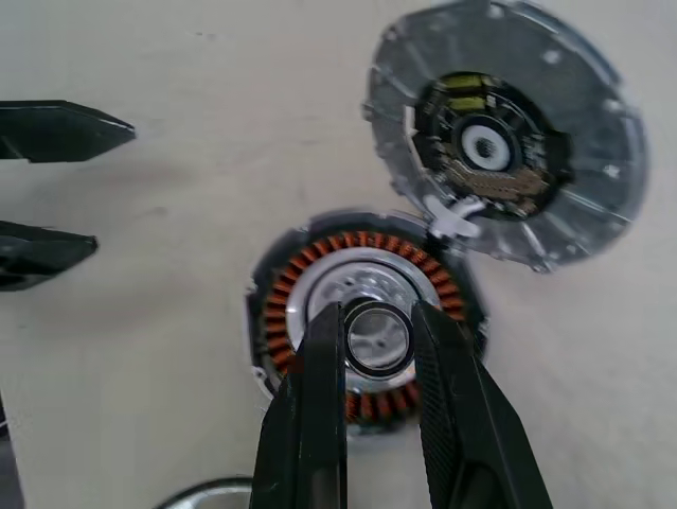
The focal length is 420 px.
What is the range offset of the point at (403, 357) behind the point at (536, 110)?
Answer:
3.0 cm.
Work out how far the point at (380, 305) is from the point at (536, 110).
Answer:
8.2 cm.
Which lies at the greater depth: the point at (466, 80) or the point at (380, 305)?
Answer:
The point at (380, 305).
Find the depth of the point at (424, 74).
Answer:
13.1 cm.
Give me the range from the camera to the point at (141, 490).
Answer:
14.4 cm.
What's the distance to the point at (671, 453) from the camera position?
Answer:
15.0 cm.
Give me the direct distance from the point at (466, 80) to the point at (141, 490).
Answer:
17.2 cm.
